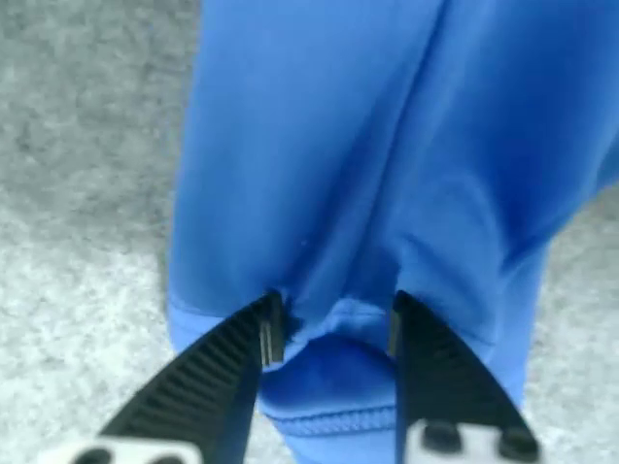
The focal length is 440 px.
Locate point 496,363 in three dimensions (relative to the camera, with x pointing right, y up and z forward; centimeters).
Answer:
(6.2, -4.4, 14.9)

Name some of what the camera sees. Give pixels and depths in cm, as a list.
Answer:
- blue shirt [358,174]: 12.9 cm

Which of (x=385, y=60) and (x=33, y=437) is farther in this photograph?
(x=33, y=437)

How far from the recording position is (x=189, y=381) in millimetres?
95

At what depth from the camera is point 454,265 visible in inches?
5.30

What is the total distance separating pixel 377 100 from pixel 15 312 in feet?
0.431

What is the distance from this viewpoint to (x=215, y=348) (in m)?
0.106

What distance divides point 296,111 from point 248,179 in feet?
0.079

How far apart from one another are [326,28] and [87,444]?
0.106m

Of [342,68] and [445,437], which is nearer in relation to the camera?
[445,437]

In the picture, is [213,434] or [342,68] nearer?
[213,434]

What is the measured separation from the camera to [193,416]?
0.086 metres

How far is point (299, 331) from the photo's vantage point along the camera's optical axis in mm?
140

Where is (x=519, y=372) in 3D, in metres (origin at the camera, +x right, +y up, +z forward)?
(0.074, -0.050, 0.159)

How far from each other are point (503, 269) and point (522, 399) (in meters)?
0.067

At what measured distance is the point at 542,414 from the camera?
0.587 ft

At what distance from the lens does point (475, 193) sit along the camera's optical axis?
0.131 metres

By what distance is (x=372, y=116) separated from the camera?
0.408 feet
